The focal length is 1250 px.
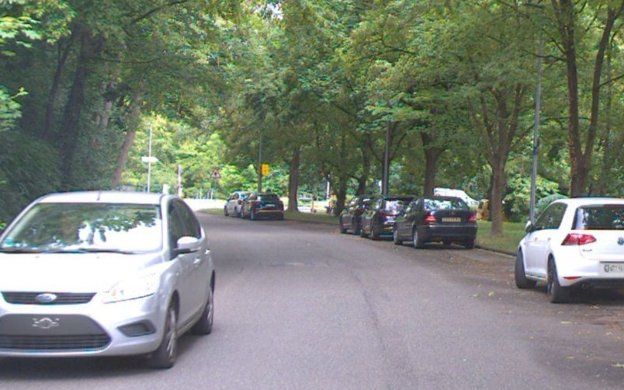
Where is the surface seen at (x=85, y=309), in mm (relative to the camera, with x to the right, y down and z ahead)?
(-1875, 919, 10929)

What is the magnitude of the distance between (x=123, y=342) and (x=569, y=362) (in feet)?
13.0

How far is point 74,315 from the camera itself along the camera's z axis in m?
10.9

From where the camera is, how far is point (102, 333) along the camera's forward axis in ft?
36.5

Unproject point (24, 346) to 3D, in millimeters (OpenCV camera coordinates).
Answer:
(-2396, 1222, 11050)

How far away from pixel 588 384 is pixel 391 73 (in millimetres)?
30369

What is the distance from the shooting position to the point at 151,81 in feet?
125

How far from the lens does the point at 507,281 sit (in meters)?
21.9

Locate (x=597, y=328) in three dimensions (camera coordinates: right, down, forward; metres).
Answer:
(3.27, 1.47, 14.18)

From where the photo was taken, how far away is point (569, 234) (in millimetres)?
17500

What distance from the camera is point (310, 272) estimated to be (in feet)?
81.4

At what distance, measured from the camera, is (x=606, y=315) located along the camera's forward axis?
15.7 meters

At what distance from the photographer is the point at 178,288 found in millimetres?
11399

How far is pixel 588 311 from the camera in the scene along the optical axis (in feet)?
55.0
